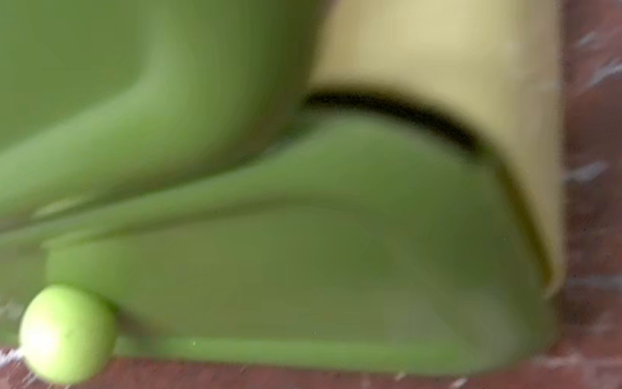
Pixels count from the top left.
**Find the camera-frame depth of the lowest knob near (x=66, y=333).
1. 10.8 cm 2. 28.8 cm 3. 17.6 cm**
1

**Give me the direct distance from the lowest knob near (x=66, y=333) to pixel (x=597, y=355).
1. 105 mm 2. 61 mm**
1

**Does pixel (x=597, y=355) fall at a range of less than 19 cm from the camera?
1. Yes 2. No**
1

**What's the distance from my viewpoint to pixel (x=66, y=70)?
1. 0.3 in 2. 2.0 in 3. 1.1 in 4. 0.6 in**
2

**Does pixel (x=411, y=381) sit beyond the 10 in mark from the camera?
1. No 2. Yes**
1

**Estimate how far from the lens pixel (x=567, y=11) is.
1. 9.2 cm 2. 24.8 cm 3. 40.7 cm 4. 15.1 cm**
4

